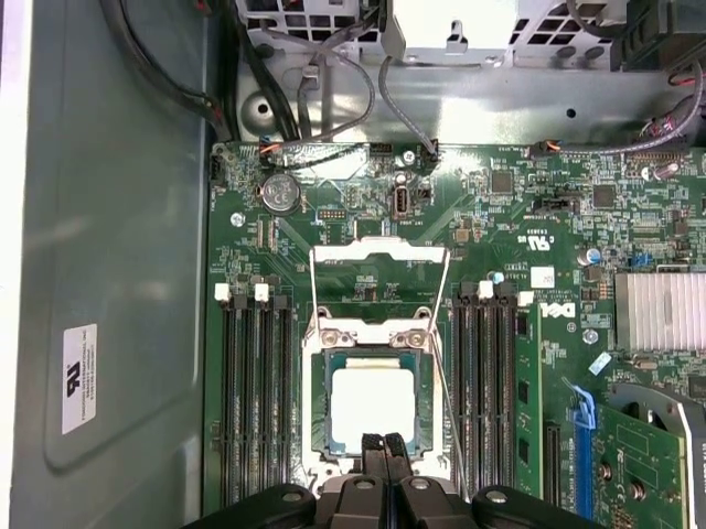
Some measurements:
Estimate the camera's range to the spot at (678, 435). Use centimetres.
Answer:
Roughly 17.1 cm.
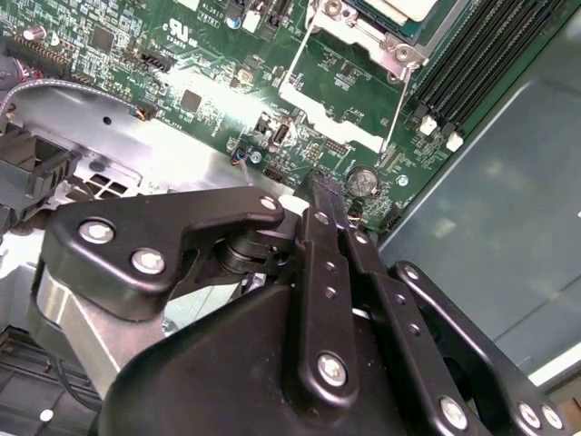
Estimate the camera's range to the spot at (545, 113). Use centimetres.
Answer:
Roughly 18.1 cm.
